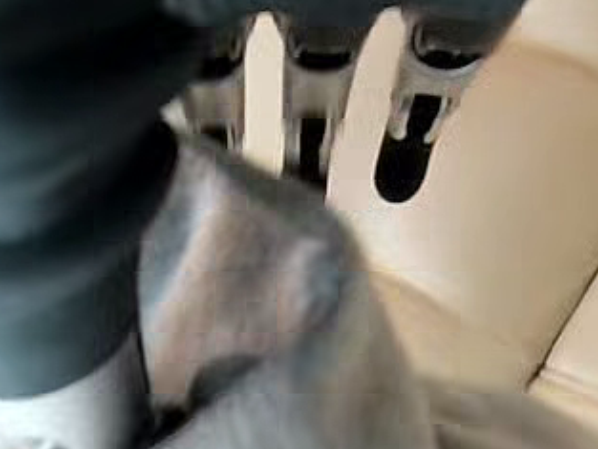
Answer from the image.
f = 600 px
Prompt: the depth at pixel column 511, row 325?
1. 1117 millimetres
2. 534 millimetres
Response: 2

Prompt: Kindly provide the distance between pixel column 304, row 2 and pixel column 268, row 333.
1. 52 millimetres
2. 92 millimetres
3. 286 millimetres
4. 162 millimetres
Response: 1

Prompt: Pixel column 597, row 363: how much farther than pixel column 304, row 2?
1. 289 millimetres
2. 1106 millimetres
3. 453 millimetres
4. 708 millimetres
Response: 3

